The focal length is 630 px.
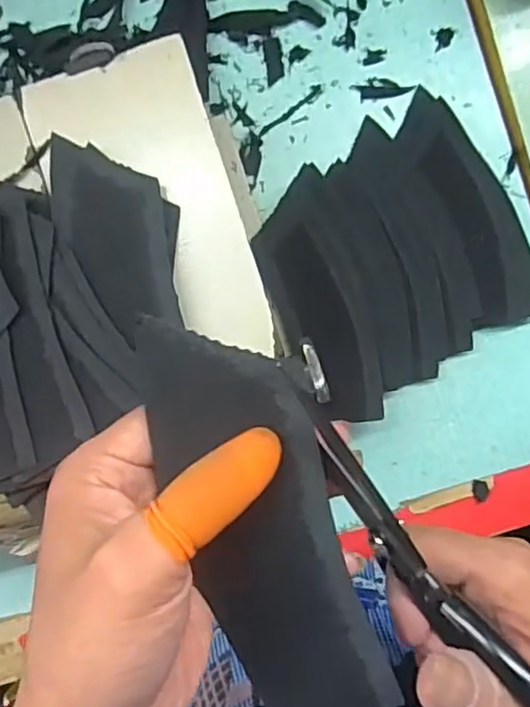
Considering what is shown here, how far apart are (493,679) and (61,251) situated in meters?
0.259

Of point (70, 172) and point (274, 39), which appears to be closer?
point (70, 172)

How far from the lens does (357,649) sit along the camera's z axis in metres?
0.219

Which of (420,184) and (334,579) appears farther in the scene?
(420,184)

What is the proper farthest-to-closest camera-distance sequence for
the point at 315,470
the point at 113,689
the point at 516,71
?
1. the point at 516,71
2. the point at 315,470
3. the point at 113,689

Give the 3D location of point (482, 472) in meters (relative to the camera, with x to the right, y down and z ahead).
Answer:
(0.163, 0.089, 0.475)

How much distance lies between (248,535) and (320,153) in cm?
32.5

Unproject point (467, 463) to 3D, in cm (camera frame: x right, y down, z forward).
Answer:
(15.3, 8.3, 47.6)

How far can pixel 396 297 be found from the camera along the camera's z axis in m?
0.459

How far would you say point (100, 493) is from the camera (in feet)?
0.675

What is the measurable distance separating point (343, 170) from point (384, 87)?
71mm

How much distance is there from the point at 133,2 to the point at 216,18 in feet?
0.206

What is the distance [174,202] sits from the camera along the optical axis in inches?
13.03

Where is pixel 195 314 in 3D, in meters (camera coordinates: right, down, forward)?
(-0.037, -0.021, 0.335)

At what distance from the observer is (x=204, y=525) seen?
187mm

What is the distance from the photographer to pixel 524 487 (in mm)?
476

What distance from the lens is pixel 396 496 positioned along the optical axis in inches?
18.80

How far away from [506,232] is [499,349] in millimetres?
86

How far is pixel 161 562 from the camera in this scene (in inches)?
7.06

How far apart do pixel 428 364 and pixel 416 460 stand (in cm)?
7.5

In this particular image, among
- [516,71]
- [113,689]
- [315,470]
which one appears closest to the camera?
[113,689]

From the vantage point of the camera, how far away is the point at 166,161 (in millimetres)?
329

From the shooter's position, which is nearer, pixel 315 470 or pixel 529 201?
pixel 315 470
